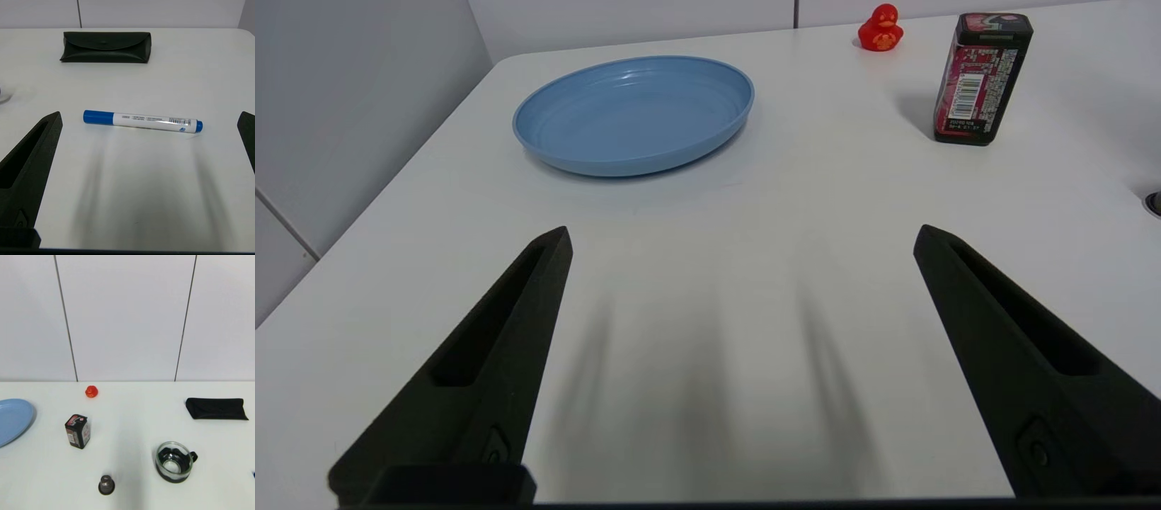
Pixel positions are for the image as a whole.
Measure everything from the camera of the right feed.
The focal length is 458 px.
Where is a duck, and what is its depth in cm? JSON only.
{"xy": [880, 28], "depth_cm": 47.8}
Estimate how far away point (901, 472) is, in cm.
17.1
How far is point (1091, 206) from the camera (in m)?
0.277
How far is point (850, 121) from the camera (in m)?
0.380
